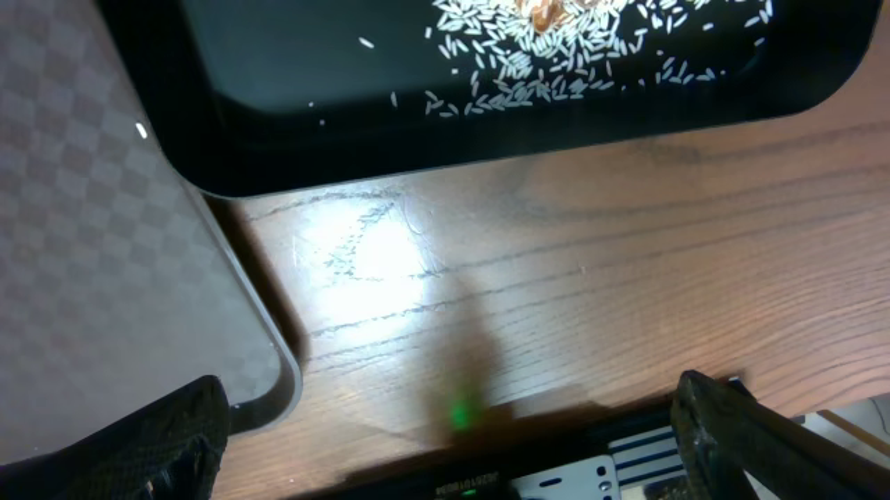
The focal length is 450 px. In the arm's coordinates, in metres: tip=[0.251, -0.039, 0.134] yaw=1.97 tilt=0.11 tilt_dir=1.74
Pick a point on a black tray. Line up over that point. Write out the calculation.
Black tray: at (232, 61)
Where the gripper would land: (412, 189)
Offset right in the image ≈ -0.074 m
Offset up in the image ≈ 0.061 m
Image right, in the arm's axes = (cos(yaw), sin(yaw)) = (cos(1.97), sin(1.97)) = (-0.389, 0.921)
Image up, in the arm's axes = (-sin(yaw), cos(yaw)) = (-0.921, -0.389)
Move = offset right × image right + offset up × image up = -0.074 × (-0.389, 0.921) + 0.061 × (-0.921, -0.389) = (-0.027, -0.092) m
Target = tip + move = (0.251, -0.039) + (-0.027, -0.092) = (0.224, -0.131) m
Distance to move = √((-0.027)² + (-0.092)²) = 0.096 m
Already lined up (within 0.02 m)? 0.096 ≥ 0.02, so no
